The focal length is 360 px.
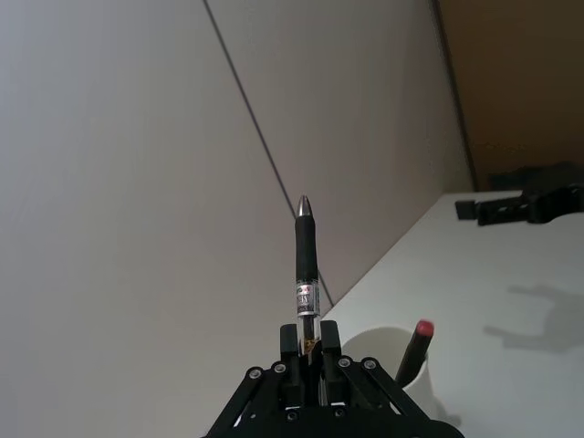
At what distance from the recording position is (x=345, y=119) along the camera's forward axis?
23.11 inches

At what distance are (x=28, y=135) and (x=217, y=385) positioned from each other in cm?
36.8

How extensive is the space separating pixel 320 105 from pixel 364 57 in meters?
0.13

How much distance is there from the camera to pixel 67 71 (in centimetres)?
34.6

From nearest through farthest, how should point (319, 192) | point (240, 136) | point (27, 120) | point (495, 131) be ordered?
point (27, 120)
point (240, 136)
point (319, 192)
point (495, 131)

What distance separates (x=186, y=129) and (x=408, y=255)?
16.02 inches

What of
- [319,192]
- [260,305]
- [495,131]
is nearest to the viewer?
[260,305]

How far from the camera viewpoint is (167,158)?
415 mm

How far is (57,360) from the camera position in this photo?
36.2 centimetres

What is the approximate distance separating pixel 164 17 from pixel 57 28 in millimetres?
110

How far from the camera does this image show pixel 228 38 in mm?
449

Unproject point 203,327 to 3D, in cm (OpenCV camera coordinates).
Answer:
(-11.6, 14.6, 46.1)

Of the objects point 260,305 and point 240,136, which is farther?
point 260,305

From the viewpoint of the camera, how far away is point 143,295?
0.41 meters

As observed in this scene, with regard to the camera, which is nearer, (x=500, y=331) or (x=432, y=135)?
(x=500, y=331)

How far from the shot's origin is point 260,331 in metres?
0.52

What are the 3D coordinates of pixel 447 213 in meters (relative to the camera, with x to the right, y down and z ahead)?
(0.296, -0.001, 0.690)

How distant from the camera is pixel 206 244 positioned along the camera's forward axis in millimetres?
454

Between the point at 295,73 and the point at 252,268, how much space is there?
285mm

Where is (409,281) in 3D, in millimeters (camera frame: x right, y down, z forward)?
(176, 104, 548)

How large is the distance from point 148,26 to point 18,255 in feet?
0.89

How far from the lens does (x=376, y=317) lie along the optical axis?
19.71 inches

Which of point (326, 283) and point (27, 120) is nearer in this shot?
point (27, 120)
